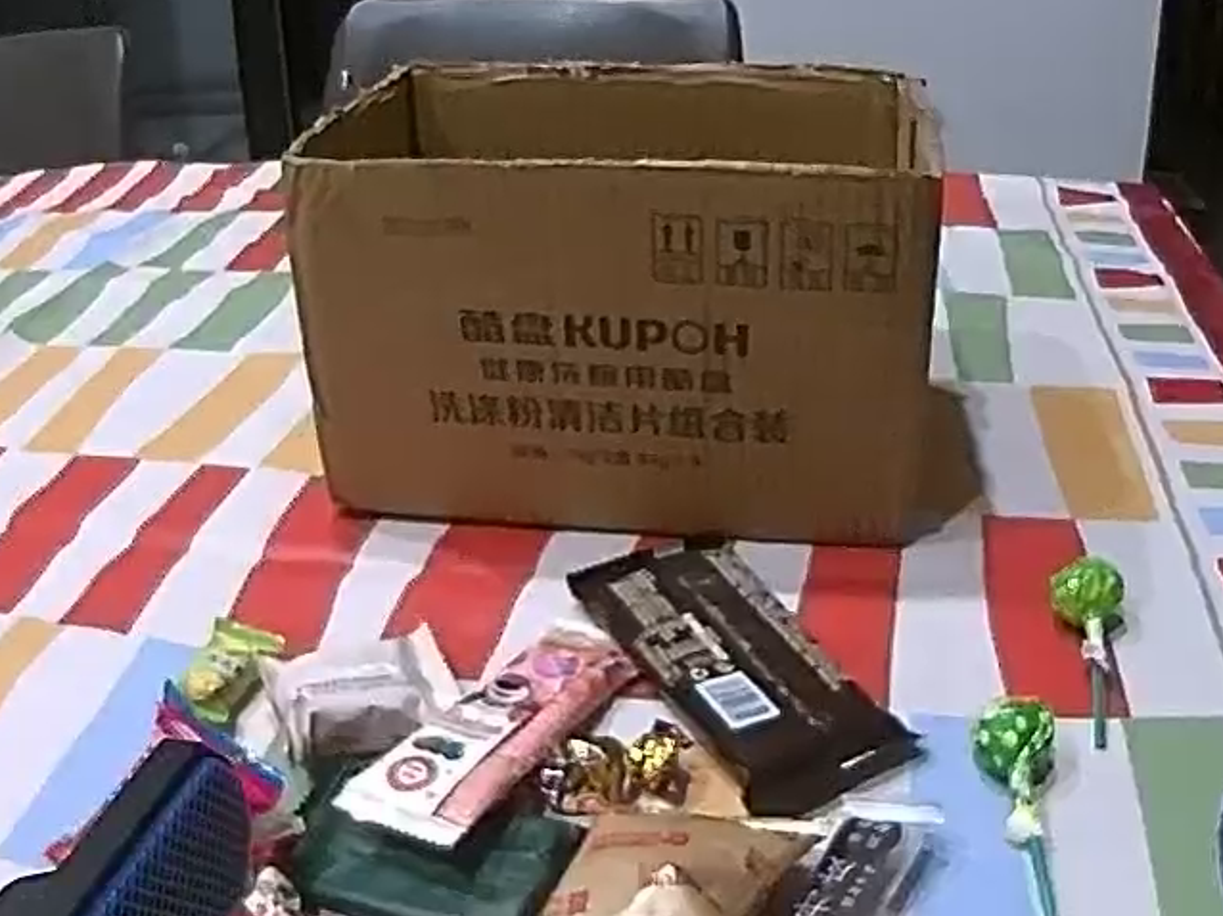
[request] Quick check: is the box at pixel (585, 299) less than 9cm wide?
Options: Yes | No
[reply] No
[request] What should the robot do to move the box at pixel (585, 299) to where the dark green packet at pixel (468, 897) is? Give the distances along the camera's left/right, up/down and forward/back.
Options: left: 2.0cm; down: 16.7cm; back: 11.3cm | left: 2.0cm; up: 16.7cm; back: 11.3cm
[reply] left: 2.0cm; down: 16.7cm; back: 11.3cm
